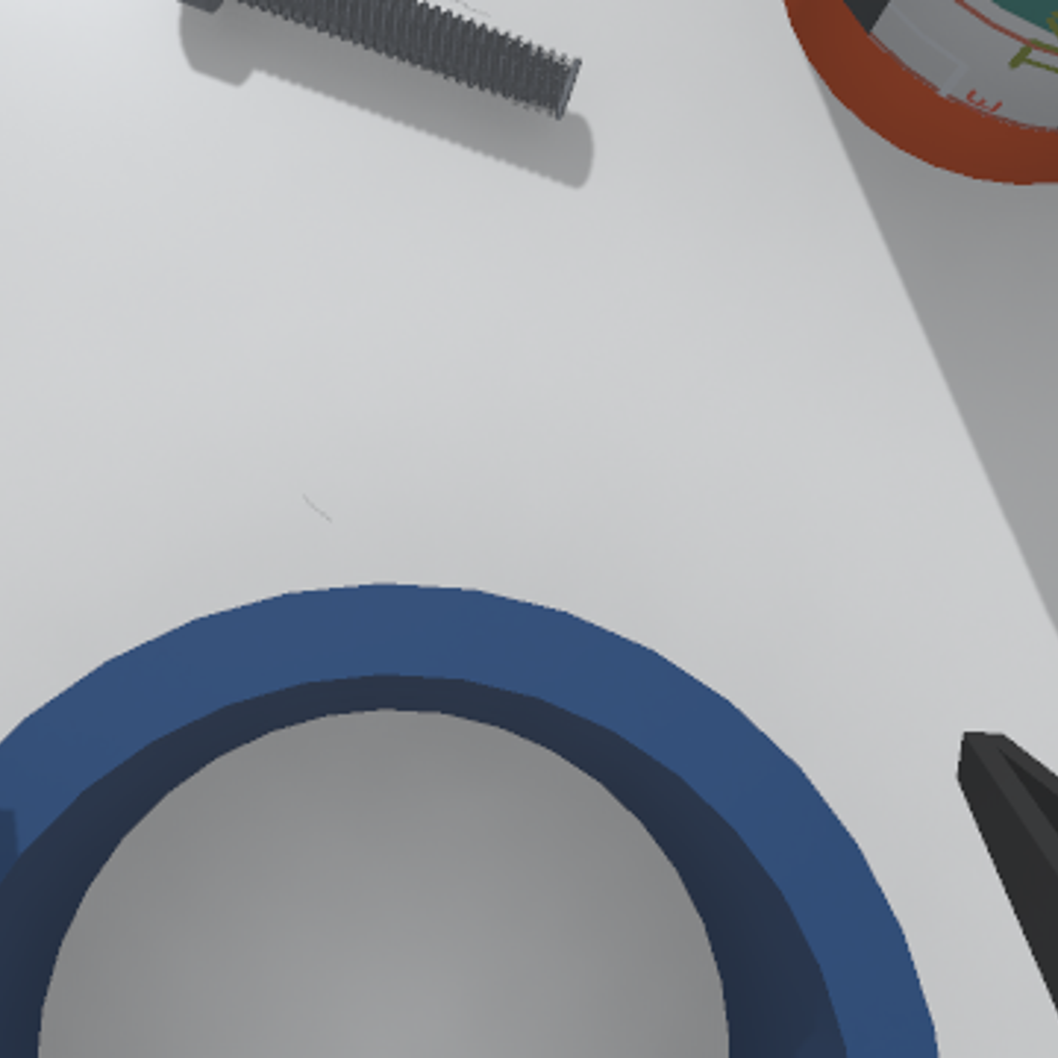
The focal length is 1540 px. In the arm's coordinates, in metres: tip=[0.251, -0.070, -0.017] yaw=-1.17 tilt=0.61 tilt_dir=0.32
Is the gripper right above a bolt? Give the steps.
Bolt: at (436, 45)
Spot straight below the gripper: (447, 774)
Error right in the image ≈ -0.002 m
Error up in the image ≈ 0.085 m
Image right, in the arm's axes = (cos(yaw), sin(yaw)) = (cos(-1.17), sin(-1.17)) = (0.390, -0.921)
Image up, in the arm's axes = (-sin(yaw), cos(yaw)) = (0.921, 0.390)
Move = error right · image right + error up · image up = -0.002 · (0.390, -0.921) + 0.085 · (0.921, 0.390) = (0.078, 0.035) m
Target = tip + move = (0.251, -0.070) + (0.078, 0.035) = (0.329, -0.035) m
Length of the move = √(0.078² + 0.035²) = 0.085 m
Lined up (within 0.02 m)? 0.085 ≥ 0.02, so no
